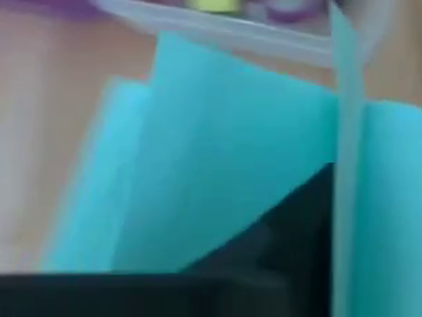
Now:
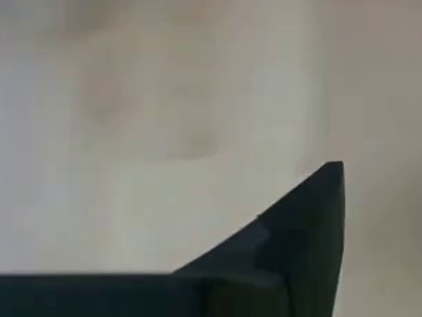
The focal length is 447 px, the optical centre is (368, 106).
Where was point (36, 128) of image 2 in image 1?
out of view
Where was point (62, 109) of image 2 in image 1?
out of view
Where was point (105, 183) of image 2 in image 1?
out of view
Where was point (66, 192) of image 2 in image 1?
out of view
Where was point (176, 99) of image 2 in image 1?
out of view
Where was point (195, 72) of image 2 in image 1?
out of view
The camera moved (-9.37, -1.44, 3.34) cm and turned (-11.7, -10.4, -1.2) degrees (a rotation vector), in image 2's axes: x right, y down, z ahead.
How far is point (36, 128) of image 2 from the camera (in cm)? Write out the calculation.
Match in image 1: out of view, so can't triangulate
Depth ~ 22.7 cm
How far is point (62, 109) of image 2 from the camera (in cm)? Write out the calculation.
Match in image 1: out of view, so can't triangulate
Depth ~ 22.6 cm
